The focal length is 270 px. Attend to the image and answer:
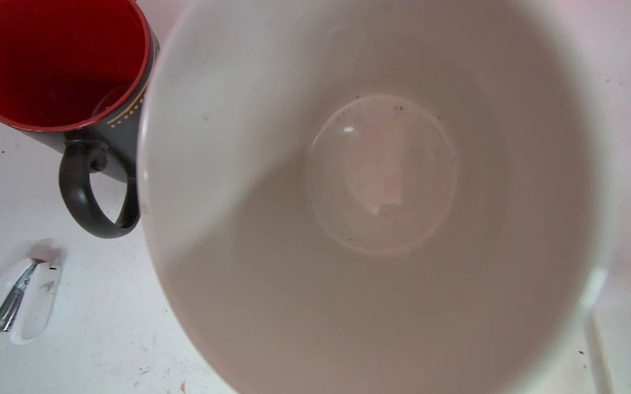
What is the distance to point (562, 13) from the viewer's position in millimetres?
389

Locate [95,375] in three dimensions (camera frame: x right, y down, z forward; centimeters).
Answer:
(-18.7, 14.1, 21.6)

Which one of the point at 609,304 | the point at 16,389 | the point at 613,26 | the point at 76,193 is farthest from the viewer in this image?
the point at 613,26

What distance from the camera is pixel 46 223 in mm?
235

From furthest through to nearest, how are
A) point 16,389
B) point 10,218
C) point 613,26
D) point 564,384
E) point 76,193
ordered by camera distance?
point 613,26, point 564,384, point 10,218, point 16,389, point 76,193

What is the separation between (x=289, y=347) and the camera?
73 millimetres

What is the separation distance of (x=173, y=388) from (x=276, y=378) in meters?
0.228

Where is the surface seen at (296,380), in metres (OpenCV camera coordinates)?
(-0.005, 0.042, 0.064)

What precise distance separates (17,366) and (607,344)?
0.557 meters

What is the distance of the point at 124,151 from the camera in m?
0.187

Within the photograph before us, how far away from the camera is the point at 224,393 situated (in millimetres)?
228

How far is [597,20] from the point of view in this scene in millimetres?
395

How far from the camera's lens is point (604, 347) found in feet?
0.948

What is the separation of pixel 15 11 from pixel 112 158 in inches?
3.89

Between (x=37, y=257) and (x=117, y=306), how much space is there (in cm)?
8.2

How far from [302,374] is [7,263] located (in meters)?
0.310

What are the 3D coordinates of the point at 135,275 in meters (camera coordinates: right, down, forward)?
(-0.164, 0.067, 0.237)

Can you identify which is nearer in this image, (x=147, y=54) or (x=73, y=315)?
(x=147, y=54)

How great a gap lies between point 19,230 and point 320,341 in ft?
1.011

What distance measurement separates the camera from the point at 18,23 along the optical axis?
171 mm

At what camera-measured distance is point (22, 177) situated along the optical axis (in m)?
0.240

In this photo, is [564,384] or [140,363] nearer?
[140,363]

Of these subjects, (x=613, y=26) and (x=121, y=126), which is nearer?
(x=121, y=126)
